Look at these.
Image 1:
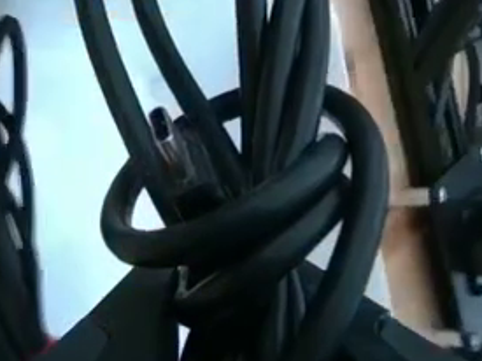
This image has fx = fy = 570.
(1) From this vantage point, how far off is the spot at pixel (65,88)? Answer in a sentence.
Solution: I'd say 200 millimeters.
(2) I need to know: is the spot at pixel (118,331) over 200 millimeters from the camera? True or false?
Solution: false
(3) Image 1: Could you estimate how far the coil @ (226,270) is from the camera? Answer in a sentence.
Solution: Its depth is about 79 millimeters.
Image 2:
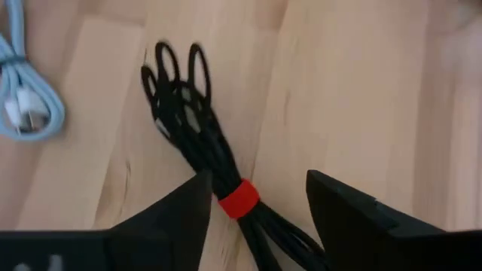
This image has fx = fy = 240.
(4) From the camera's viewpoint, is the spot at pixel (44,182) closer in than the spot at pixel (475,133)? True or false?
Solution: true
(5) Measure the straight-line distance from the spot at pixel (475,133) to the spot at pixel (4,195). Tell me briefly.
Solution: Roughly 318 millimeters in a straight line.
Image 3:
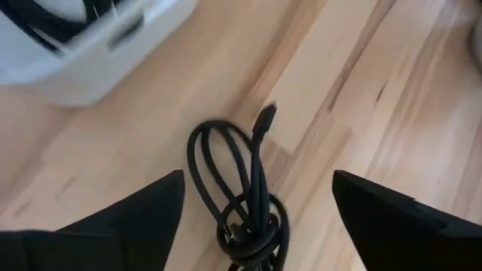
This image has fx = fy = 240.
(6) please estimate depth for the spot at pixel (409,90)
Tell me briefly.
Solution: Estimated at 258 millimeters.
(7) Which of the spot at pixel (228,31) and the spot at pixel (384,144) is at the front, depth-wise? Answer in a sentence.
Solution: The spot at pixel (228,31) is the nearer one.
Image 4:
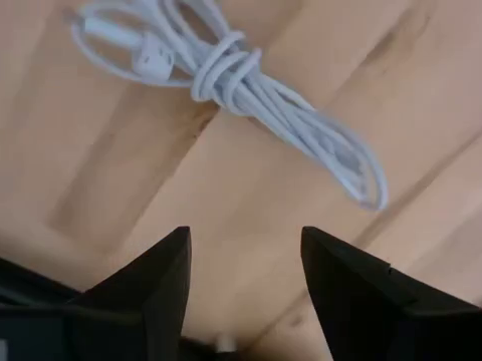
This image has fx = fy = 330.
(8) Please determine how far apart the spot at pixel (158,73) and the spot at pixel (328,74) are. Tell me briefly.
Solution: Looks like 91 millimeters.
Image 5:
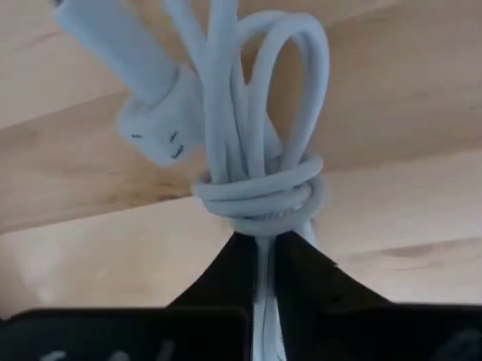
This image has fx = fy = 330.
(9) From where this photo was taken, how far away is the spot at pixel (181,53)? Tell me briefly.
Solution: Estimated at 93 millimeters.
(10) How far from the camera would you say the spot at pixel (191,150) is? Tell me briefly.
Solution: Roughly 98 millimeters from the viewpoint.
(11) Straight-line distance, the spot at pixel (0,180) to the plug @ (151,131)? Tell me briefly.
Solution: Estimated: 81 millimeters.
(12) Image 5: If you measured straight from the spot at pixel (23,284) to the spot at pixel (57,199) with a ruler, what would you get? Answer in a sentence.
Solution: It's about 75 millimeters.
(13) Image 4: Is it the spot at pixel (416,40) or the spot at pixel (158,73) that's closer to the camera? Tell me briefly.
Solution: Should be the spot at pixel (158,73).
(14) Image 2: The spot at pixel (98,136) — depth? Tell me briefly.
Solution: Depth: 155 millimeters.
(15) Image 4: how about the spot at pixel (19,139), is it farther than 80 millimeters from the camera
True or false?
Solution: true
